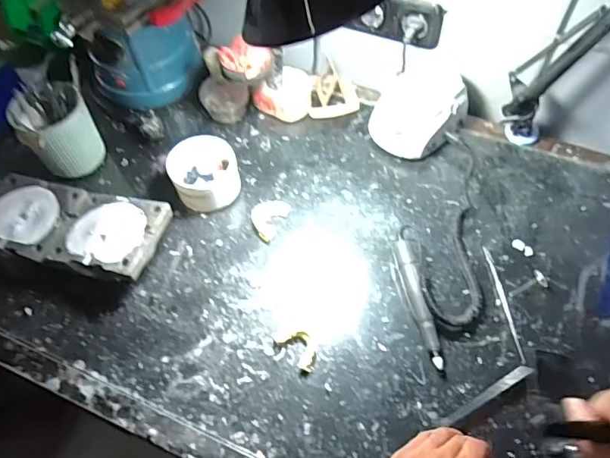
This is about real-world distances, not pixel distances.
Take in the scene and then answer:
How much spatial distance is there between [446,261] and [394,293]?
0.283ft

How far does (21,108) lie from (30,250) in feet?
0.686

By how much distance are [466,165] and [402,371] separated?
33.3cm

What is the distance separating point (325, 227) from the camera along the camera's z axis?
26.95 inches

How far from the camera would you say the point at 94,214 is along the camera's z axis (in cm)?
65.2

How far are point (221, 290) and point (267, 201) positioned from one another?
14.9 centimetres

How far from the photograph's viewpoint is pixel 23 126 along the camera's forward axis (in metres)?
0.682

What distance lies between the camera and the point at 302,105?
788mm

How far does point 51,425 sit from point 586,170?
1290 mm

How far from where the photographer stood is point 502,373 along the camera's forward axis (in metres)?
0.566

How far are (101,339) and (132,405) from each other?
96 mm

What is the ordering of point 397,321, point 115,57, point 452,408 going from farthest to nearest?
point 115,57, point 397,321, point 452,408

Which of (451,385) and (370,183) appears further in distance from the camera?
(370,183)

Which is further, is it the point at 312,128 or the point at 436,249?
the point at 312,128

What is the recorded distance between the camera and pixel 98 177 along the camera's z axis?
0.745 metres

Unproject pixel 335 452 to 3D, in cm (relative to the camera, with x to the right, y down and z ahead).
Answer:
(3.3, 24.3, 52.9)

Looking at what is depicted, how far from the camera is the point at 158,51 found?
760 millimetres

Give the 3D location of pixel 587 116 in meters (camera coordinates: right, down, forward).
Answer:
(0.431, -0.172, 0.733)

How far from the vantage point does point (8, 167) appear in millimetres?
785

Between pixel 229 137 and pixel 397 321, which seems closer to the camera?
pixel 397 321

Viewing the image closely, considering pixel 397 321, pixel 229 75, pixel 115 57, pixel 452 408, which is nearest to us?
pixel 452 408

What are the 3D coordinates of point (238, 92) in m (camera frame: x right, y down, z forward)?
(-0.104, -0.215, 0.765)

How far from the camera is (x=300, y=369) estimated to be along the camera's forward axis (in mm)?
577
